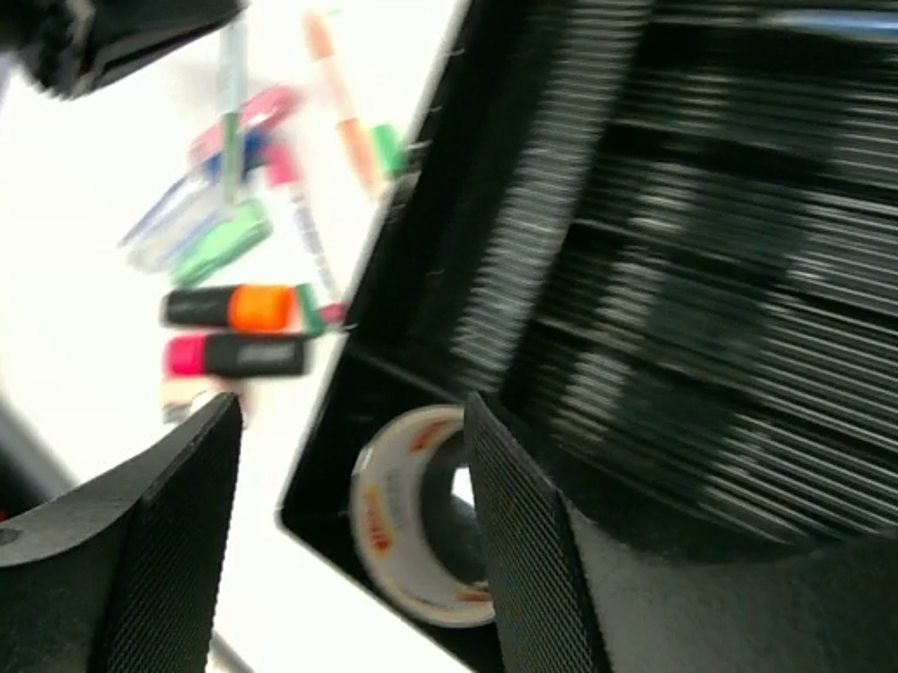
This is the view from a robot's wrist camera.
[request] From the camera's view, to catch the orange highlighter located at [244, 307] before it topples sideways into the tan tape roll, put the support on its right or left side?
[reply] Right
[request] Compared with the spot now at the image centre, does the pink highlighter located at [232, 354] slip out of the picture earlier or later when the camera turns right?
[reply] Earlier
[request] Which side of the tan tape roll, left or right in the image, would need padding to protect it from a sideways knock against the pink highlighter located at [232, 354]?
[reply] Left
[request] If the right half of the photo were blacked out, could you still see the orange highlighter located at [244, 307]?
[reply] Yes
